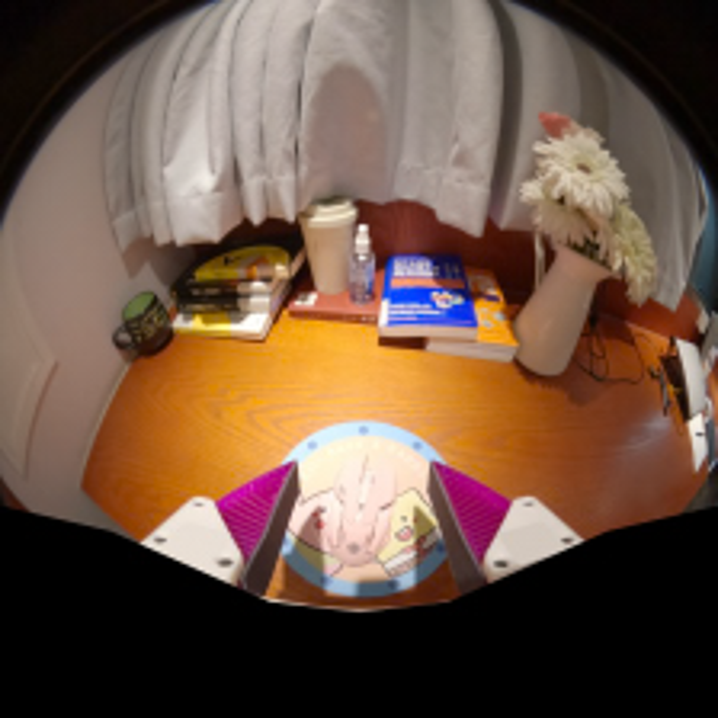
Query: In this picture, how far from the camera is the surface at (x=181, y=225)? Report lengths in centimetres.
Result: The surface at (x=181, y=225) sits about 28.6 centimetres away.
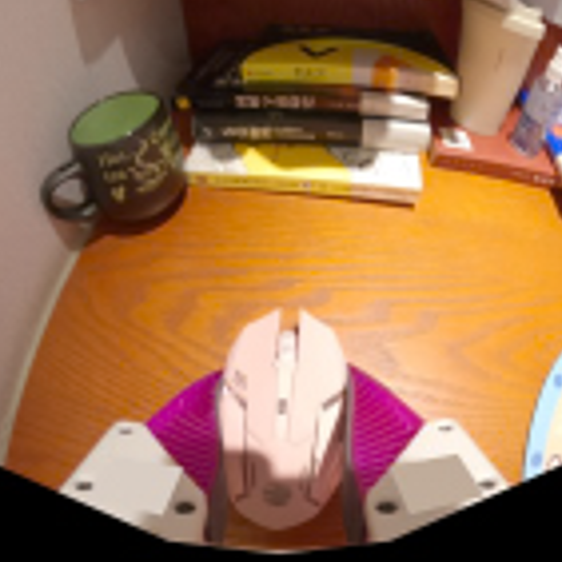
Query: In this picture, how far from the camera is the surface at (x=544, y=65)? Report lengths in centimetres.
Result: The surface at (x=544, y=65) sits about 29.9 centimetres away.
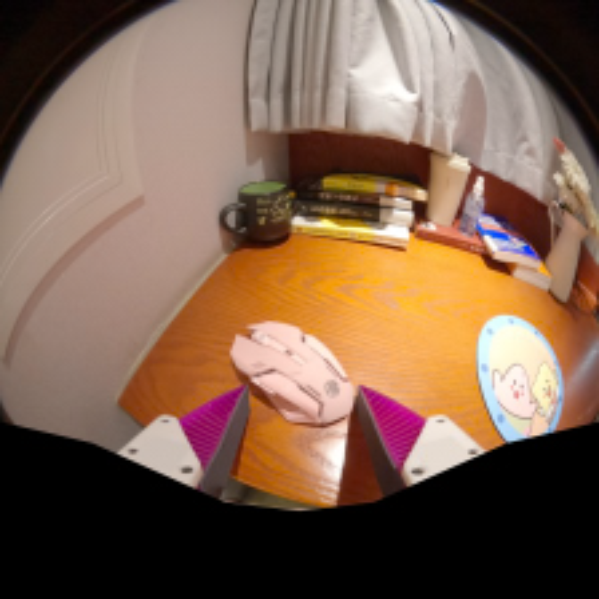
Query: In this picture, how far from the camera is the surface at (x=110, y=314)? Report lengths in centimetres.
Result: The surface at (x=110, y=314) sits about 17.7 centimetres away.
